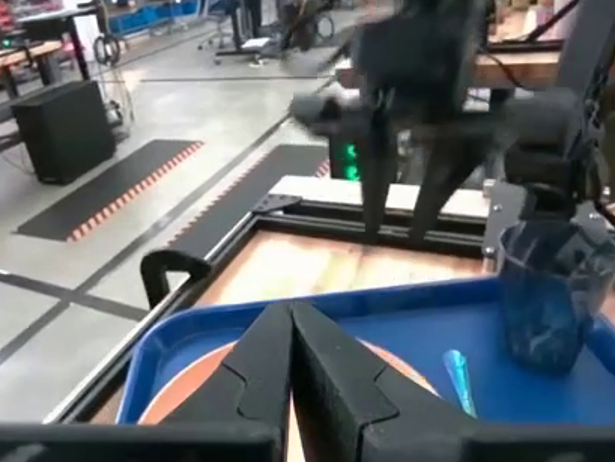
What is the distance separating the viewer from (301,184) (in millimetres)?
814

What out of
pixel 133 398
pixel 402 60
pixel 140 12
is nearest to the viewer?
pixel 402 60

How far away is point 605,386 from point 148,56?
20.786 ft

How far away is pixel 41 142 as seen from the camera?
300.0cm

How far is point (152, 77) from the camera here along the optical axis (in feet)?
17.254

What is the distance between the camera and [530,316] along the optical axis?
1.478 feet

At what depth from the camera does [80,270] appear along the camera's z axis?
7.259 feet

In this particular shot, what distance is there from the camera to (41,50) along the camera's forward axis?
328.8 cm

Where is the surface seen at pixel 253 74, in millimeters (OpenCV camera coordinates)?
(-578, -1636, 5102)

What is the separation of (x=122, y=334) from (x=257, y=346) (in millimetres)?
1887

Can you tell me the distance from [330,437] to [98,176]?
3452 mm

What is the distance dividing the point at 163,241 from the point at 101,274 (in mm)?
352

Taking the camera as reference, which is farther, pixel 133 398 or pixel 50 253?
pixel 50 253

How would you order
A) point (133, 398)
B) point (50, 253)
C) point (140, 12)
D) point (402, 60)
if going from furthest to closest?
1. point (140, 12)
2. point (50, 253)
3. point (133, 398)
4. point (402, 60)

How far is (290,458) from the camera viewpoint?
1.271ft

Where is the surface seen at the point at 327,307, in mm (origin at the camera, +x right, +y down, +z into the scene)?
(20, 84, 536)

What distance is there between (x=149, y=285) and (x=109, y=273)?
1.713 m

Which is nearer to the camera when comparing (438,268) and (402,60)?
(402,60)

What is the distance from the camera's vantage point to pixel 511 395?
0.438m

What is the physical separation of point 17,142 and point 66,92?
1.939ft

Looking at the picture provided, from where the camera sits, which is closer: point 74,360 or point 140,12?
point 74,360

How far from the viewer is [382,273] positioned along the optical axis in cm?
60.4

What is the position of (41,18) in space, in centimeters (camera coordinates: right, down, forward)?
(-199.9, -159.9, 345.7)
